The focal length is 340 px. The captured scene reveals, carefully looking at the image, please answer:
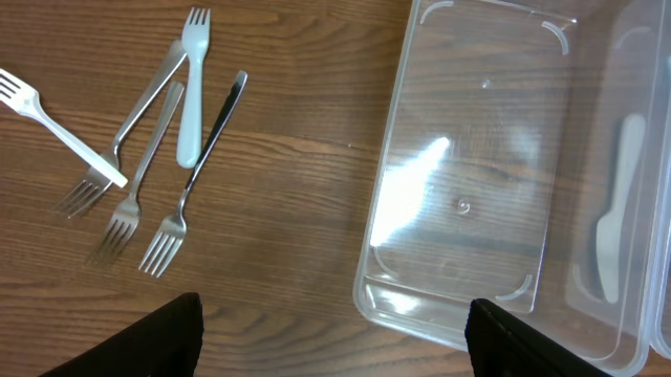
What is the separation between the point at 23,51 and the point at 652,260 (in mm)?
544

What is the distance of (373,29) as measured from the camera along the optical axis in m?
0.331

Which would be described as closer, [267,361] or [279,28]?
[267,361]

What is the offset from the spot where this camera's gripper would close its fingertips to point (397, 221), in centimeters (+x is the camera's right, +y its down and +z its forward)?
(5.7, -0.5, 21.6)

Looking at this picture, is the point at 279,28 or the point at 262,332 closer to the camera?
the point at 262,332

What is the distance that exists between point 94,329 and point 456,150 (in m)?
0.364

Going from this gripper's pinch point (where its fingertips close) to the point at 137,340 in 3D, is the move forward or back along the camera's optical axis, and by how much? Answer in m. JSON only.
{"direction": "back", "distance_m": 0.029}

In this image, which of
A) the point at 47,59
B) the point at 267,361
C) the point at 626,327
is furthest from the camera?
the point at 47,59

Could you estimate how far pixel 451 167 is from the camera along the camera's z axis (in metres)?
0.317

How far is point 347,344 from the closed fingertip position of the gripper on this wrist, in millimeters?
228

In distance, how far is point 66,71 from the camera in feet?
1.060

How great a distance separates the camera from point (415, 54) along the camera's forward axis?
329 millimetres

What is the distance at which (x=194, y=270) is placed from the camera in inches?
11.98

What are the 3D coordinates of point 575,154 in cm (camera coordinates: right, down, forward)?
(22.6, -3.3, 31.9)

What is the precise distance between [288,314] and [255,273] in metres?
0.047

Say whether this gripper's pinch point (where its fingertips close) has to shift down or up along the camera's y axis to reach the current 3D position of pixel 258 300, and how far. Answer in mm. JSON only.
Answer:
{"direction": "down", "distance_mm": 65}

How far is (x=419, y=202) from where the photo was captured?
31.3cm

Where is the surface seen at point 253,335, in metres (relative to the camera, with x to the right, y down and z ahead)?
(-0.074, 0.129, 0.299)

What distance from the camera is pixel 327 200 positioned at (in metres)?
0.312

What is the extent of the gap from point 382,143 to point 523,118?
0.138m

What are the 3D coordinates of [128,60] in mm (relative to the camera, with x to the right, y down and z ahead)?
(-200, -125, 325)

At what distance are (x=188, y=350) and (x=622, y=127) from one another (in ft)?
1.325

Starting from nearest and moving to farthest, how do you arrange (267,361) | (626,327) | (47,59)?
1. (626,327)
2. (267,361)
3. (47,59)

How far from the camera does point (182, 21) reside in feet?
1.081

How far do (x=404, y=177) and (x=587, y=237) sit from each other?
17.8 centimetres

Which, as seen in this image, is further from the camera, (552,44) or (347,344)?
(552,44)

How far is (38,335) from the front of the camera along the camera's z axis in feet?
0.973
